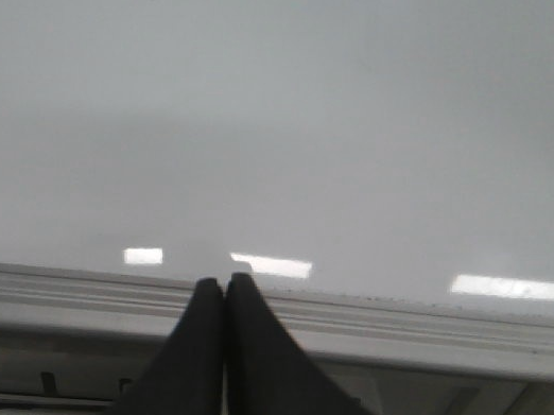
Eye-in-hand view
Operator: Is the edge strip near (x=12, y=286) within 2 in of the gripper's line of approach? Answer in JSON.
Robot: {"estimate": false}
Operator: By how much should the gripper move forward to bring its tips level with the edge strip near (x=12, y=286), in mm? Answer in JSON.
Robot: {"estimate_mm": 47}
